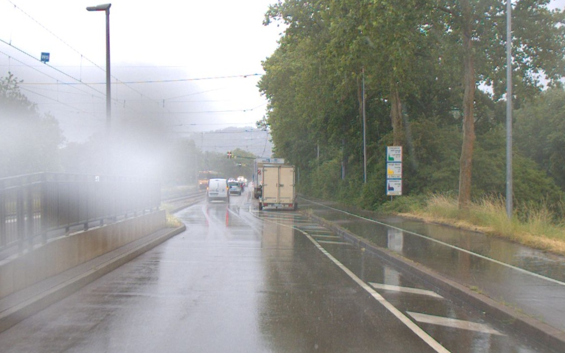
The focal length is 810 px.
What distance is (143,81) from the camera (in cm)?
2905

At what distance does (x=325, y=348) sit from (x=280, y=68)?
225 ft

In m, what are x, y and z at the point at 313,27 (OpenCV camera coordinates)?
(2.07, -9.29, 53.51)

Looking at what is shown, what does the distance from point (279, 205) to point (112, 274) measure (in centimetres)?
3481

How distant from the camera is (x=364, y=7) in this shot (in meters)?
25.1

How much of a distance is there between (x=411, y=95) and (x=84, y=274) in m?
34.8

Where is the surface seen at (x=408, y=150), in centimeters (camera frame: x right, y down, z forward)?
(604, -122, 3932)

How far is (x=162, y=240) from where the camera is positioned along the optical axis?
20668 millimetres

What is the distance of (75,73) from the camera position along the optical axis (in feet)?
96.0

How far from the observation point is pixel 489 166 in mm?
38925

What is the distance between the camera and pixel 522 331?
8711 millimetres

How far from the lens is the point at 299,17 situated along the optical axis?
169 ft

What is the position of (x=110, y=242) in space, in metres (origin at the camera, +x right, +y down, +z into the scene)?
(-3.47, 1.27, 16.27)

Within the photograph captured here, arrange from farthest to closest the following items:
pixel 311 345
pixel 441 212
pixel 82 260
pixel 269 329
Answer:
pixel 441 212 > pixel 82 260 > pixel 269 329 > pixel 311 345

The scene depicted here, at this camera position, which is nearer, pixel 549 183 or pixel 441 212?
pixel 441 212

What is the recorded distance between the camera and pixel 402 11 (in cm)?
2520

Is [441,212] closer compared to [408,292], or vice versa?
[441,212]

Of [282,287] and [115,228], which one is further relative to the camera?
[282,287]

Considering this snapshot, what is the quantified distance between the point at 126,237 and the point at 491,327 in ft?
34.5

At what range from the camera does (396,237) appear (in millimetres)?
39360

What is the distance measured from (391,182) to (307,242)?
4896mm

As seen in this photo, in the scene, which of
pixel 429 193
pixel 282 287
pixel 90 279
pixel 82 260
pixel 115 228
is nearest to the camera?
pixel 90 279

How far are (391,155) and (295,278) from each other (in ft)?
38.4
